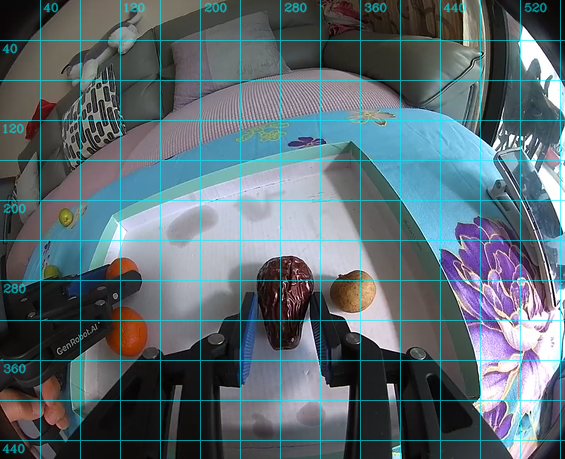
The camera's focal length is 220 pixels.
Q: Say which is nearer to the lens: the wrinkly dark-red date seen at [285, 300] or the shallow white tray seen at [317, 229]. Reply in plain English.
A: The wrinkly dark-red date is closest.
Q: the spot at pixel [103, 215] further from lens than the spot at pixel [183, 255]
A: yes
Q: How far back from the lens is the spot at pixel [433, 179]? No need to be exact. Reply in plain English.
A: About 18 cm.
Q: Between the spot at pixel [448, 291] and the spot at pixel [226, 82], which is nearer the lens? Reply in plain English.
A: the spot at pixel [448, 291]
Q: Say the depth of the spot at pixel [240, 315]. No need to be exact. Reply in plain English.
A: 9 cm, roughly.
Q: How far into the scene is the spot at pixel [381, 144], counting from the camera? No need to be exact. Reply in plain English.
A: 23 cm, roughly.
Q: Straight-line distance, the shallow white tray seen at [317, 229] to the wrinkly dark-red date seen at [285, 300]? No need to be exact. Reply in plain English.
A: My estimate is 8 cm.
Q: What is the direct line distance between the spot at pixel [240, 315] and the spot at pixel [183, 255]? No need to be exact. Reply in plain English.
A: I'd say 11 cm.
